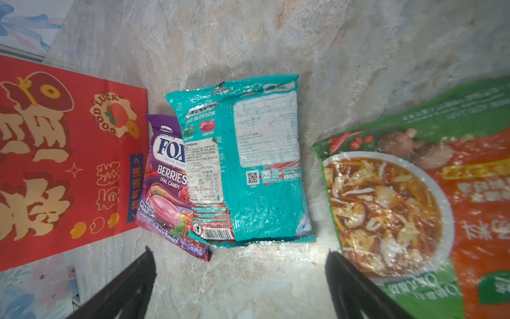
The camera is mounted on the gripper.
Sweeping the teal packet at <248, 165> closer to the orange-green packet at <413, 206>: fingers go on which side of the teal packet at <248, 165>, left or right, in the camera view?
left
If a vertical crop line were drawn between the teal packet at <248, 165> and the orange-green packet at <413, 206>, which side, right or left, should you keep to retain the teal packet at <248, 165>?
left
